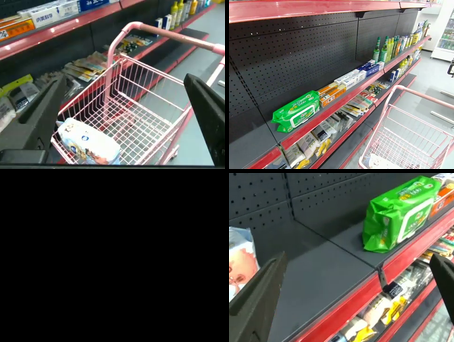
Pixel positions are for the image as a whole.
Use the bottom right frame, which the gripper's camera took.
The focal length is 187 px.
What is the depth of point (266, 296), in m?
0.096
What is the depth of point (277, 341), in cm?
26.8
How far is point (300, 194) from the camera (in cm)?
52.5
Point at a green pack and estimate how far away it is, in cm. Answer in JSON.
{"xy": [400, 213], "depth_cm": 33.6}
